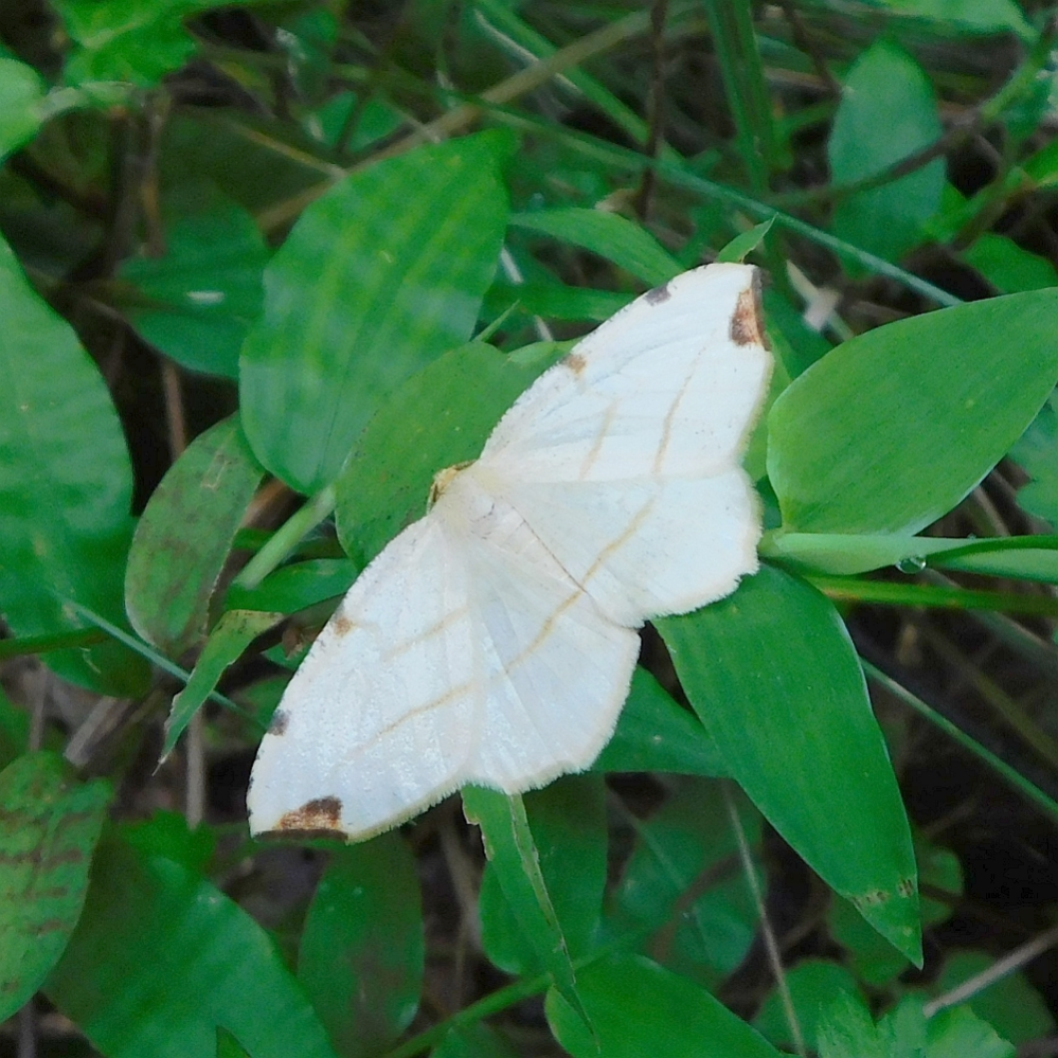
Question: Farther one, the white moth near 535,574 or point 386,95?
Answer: point 386,95

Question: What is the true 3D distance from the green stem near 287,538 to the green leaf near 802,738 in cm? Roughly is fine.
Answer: ~3 centimetres

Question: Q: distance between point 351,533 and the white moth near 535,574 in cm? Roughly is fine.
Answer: ~1 centimetre

